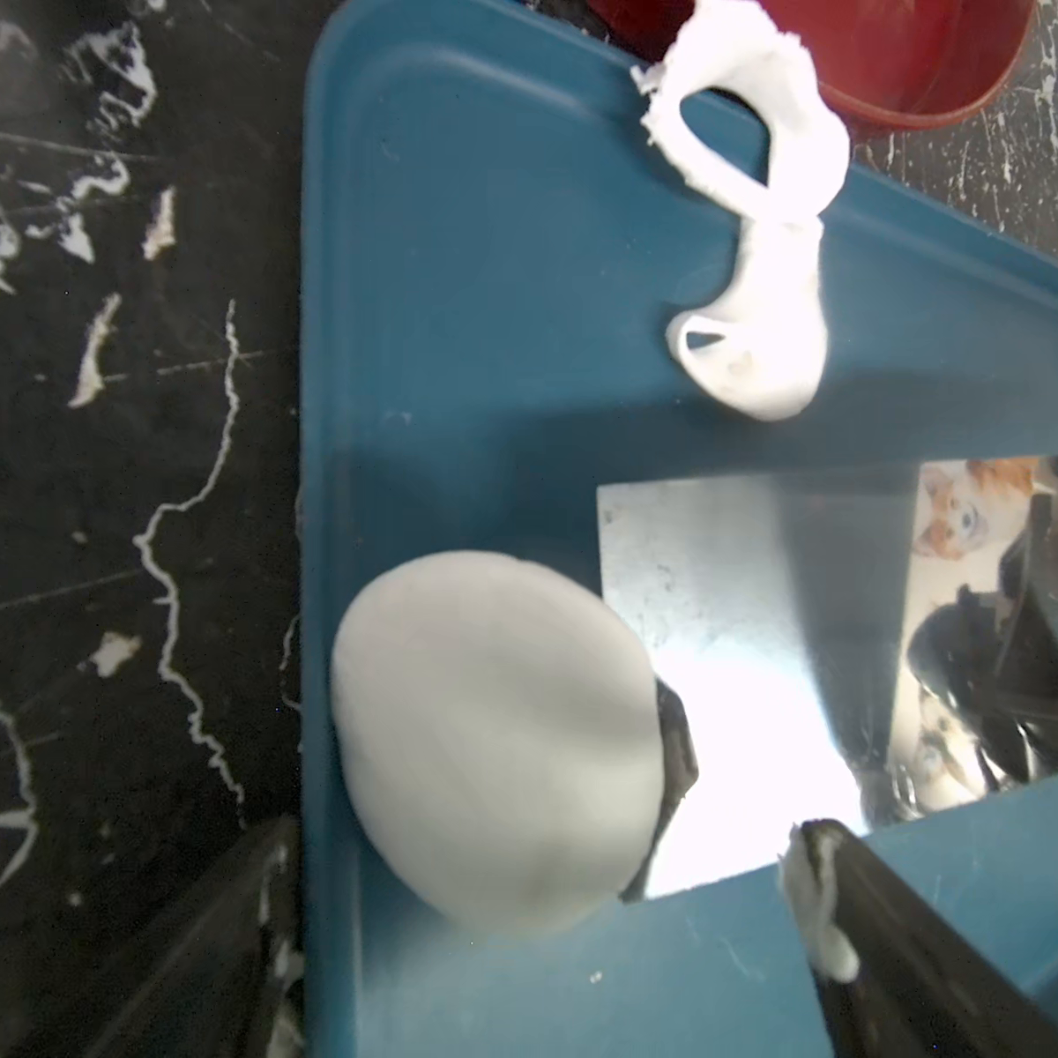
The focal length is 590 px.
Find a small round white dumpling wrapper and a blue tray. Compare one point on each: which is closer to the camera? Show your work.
Small round white dumpling wrapper: pixel (493, 677), depth ≈ 9.5 cm
Blue tray: pixel (510, 248), depth ≈ 13.3 cm
Depths: 9.5 < 13.3
Closer to the camera: small round white dumpling wrapper
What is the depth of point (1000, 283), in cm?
24.5
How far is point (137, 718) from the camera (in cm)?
9.7
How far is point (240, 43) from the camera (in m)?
0.111
